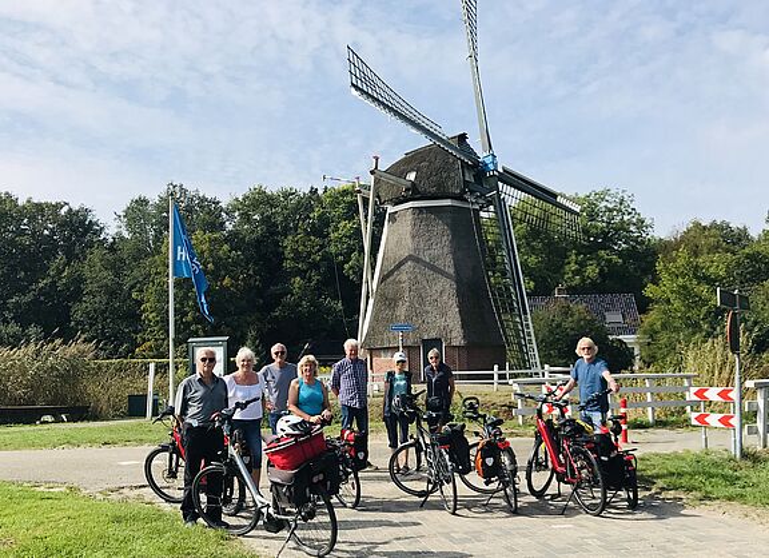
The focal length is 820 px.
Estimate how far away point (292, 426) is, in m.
7.008
